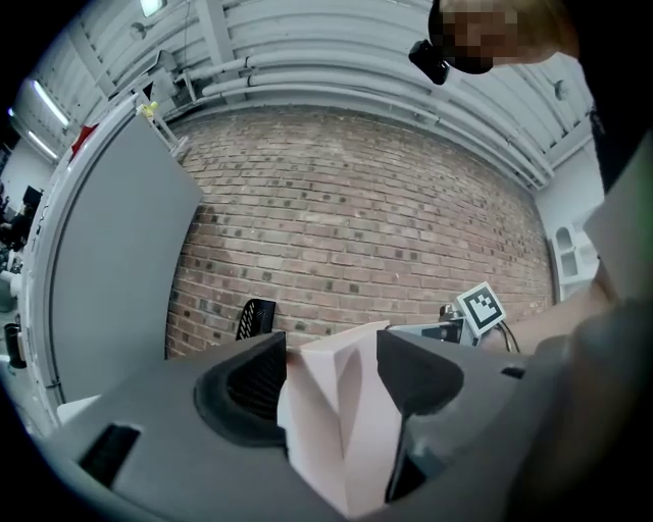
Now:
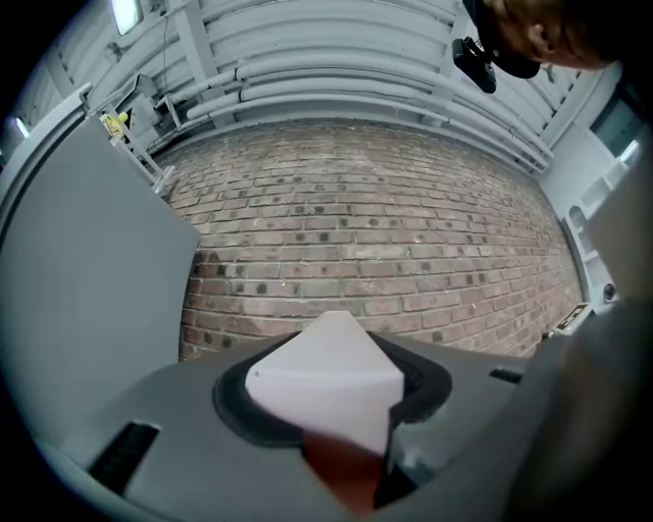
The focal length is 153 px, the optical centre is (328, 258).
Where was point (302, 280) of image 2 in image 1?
[265, 230]
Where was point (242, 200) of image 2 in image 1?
[237, 171]
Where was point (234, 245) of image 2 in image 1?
[226, 202]
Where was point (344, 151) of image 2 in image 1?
[324, 139]
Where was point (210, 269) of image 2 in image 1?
[207, 218]
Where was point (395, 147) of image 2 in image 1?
[372, 139]
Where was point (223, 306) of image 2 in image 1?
[212, 242]
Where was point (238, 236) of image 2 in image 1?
[229, 196]
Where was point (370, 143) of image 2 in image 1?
[351, 133]
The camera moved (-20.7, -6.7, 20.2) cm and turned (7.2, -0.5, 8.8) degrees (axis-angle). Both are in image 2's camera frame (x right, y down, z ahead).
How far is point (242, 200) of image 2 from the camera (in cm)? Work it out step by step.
In image 1: (237, 171)
Lens distortion: too large to triangulate
Depth ≈ 58.6 cm
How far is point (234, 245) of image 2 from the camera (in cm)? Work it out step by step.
In image 1: (226, 202)
Lens distortion: too large to triangulate
Depth ≈ 50.8 cm
